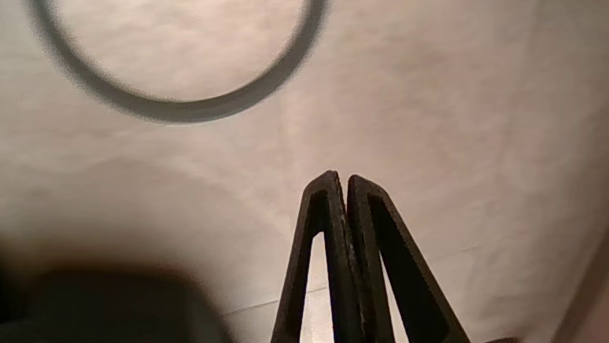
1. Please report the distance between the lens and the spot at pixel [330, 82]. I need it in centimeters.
55.5 cm
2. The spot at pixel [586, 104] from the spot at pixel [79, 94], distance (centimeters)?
61.7 cm
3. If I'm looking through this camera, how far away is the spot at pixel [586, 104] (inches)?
26.6 in
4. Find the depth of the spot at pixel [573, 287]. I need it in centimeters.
96.2 cm
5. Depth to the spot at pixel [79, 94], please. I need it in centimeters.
48.7 cm
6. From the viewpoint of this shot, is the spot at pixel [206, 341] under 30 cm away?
No
